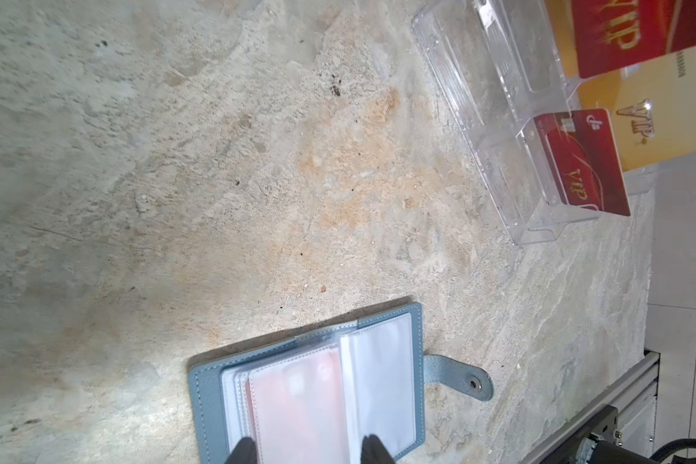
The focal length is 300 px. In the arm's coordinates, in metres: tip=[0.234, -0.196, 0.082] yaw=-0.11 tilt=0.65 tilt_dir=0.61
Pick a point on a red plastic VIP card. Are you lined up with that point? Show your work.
Red plastic VIP card: at (576, 133)
Spot straight below the gripper: (239, 381)
Gap right in the image ≈ 0.238 m
Gap up in the image ≈ 0.141 m
Image right, in the arm's axes = (cos(yaw), sin(yaw)) = (cos(-0.11), sin(-0.11)) = (0.994, -0.110)
Image up, in the arm's axes = (-sin(yaw), cos(yaw)) = (0.110, 0.994)
Move = gap right × image right + gap up × image up = 0.238 × (0.994, -0.110) + 0.141 × (0.110, 0.994) = (0.252, 0.114) m
New position = tip + move = (0.234, -0.196) + (0.252, 0.114) = (0.486, -0.082) m
Distance to move = √(0.252² + 0.114²) = 0.277 m
Lined up (within 0.02 m)? 0.277 ≥ 0.02, so no
